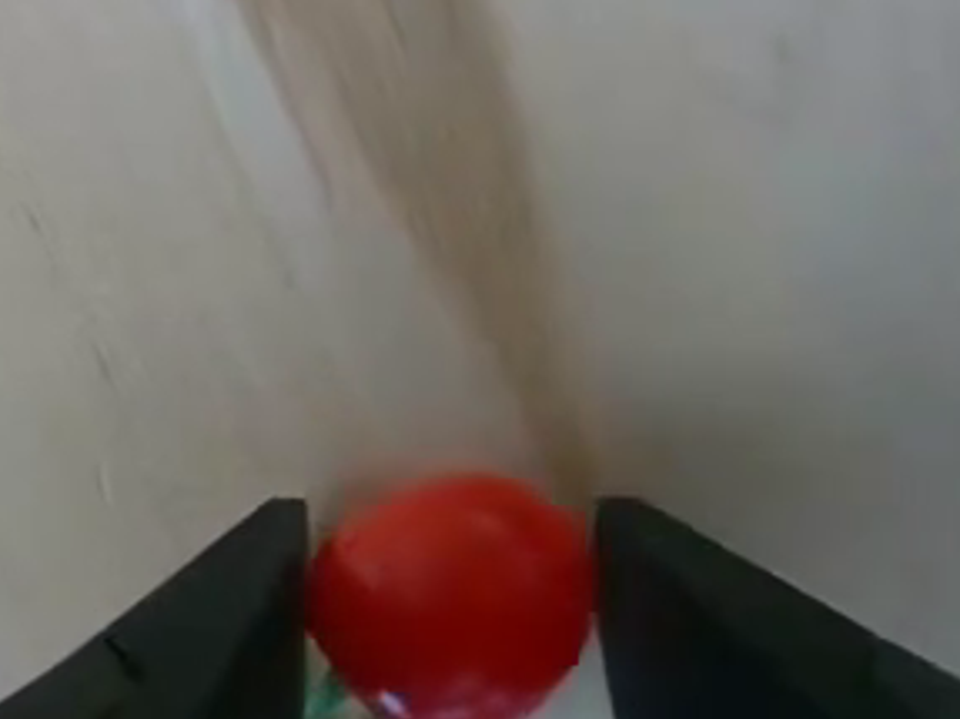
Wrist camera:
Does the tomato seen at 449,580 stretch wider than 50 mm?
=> no
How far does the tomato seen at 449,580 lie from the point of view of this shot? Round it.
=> 9 cm
